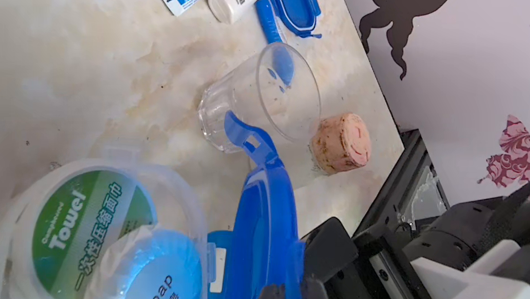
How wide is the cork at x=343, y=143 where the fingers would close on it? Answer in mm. Roughly 57 millimeters
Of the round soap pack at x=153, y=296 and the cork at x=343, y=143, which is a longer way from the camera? The cork
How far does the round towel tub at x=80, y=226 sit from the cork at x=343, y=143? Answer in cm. Roughly 23.2 centimeters
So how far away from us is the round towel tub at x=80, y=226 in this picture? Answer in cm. Roughly 12.3 centimeters
